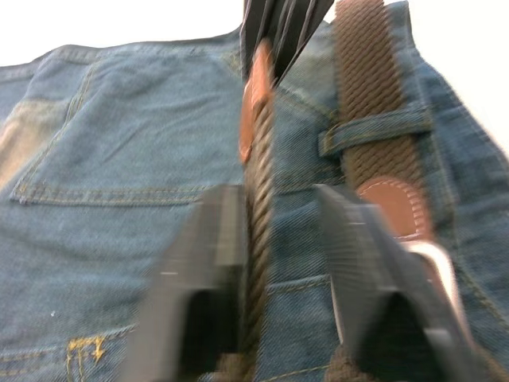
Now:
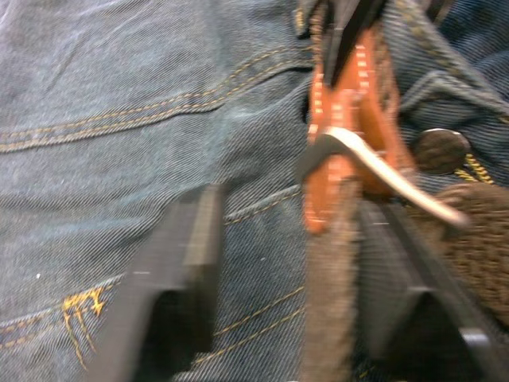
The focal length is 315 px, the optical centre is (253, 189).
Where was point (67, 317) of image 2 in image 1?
[69, 357]
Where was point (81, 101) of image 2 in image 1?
[128, 175]
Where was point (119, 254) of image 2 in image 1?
[128, 308]
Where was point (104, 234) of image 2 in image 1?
[119, 289]
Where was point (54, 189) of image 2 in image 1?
[88, 242]
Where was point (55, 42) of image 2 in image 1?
[120, 126]
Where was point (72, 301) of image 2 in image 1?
[77, 343]
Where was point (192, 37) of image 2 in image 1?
[227, 141]
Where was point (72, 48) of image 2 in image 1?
[132, 133]
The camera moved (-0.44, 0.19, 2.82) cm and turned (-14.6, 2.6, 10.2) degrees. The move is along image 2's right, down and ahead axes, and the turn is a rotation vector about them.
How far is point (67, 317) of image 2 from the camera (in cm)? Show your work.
In image 1: (69, 357)
Lens distortion: small
With the camera's turn undone = (69, 357) rotated by (14.6, -2.6, -10.2) degrees = (94, 295)
Parallax in x = 94 − 67 = 27 px
Pixels from centre = 94 − 253 = -159 px
Depth = (focal length × move right − pixels from centre × move ahead) ÷ parallax = (315 × (-0.44) − (-159) × 2.82) ÷ 27 = (-138.6 − (-448.38)) ÷ 27 = 309.78 ÷ 27 = 11.5 cm
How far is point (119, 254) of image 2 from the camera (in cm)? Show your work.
In image 1: (128, 308)
Lens distortion: small
With the camera's turn undone = (128, 308) rotated by (14.6, -2.6, -10.2) degrees = (135, 244)
Parallax in x = 135 − 119 = 16 px
Pixels from centre = 135 − 253 = -118 px
Depth = (focal length × move right − pixels from centre × move ahead) ÷ parallax = (315 × (-0.44) − (-118) × 2.82) ÷ 16 = (-138.6 − (-332.76)) ÷ 16 = 194.16 ÷ 16 = 12.1 cm
